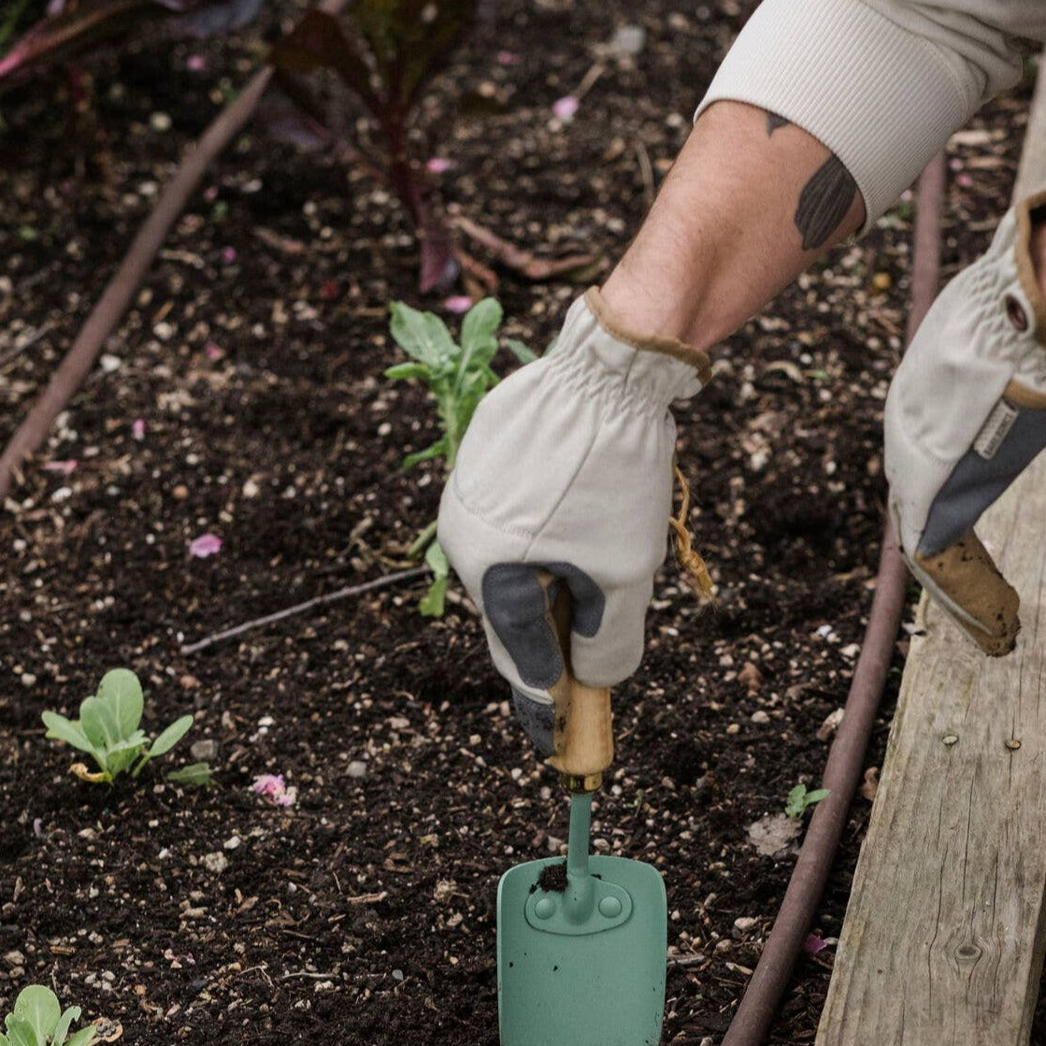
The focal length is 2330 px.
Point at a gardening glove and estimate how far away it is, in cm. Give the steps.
Position in the image: (986, 418)
Endpoints: (949, 612), (1038, 193)
Apparent size = sqrt((1038 - 949)**2 + (612 - 193)**2) = 428 px
True size ~ 17.8 cm
Distance = focal length * true size / apparent size = 2330 * 17.8 / 428 = 96.9 cm
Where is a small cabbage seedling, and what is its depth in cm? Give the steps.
Position in the image: (452, 399)
Endpoints: (430, 616), (477, 302)
Apparent size = sqrt((477 - 430)**2 + (616 - 302)**2) = 317 px
True size ~ 18.5 cm
Distance = focal length * true size / apparent size = 2330 * 18.5 / 317 = 136.0 cm
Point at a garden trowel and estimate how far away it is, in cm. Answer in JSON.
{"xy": [580, 926], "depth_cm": 119.2}
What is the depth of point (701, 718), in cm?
135.4
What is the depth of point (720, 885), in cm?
125.4
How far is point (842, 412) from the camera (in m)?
1.57
